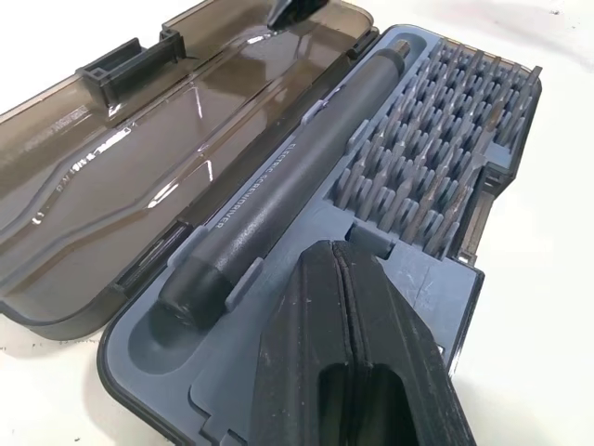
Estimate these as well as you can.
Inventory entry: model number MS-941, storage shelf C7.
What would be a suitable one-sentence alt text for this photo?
A black gripper hovers over an open case holding a dark electric screwdriver and rows of metal bits.

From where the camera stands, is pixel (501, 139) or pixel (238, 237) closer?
Pixel (238, 237).

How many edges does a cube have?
12 edges

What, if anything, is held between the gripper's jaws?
Nothing

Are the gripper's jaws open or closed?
Closed

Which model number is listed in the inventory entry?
MS-941

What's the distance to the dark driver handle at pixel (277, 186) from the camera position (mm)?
116 mm.

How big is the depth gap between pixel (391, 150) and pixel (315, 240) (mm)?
26 mm.

